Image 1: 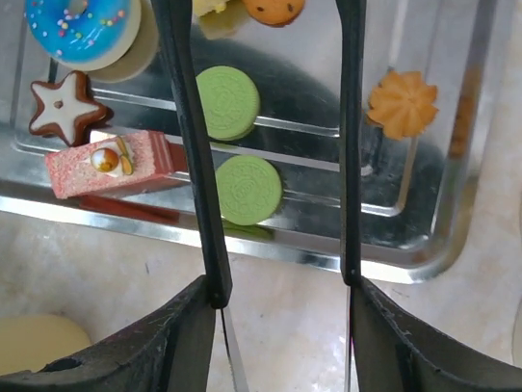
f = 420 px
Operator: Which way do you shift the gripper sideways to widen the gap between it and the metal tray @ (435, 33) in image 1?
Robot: left
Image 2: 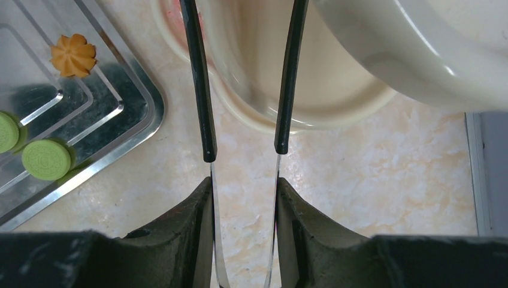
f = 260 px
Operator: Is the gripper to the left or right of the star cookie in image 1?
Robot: right
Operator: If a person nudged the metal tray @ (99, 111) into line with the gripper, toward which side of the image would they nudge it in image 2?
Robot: right
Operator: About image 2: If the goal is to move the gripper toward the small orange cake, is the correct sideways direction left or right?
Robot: left
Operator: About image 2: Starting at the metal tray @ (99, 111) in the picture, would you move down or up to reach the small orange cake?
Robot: up
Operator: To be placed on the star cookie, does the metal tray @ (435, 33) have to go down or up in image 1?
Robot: down
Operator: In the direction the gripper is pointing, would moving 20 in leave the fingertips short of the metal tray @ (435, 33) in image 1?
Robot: no
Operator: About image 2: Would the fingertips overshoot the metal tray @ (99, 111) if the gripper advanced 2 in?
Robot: no
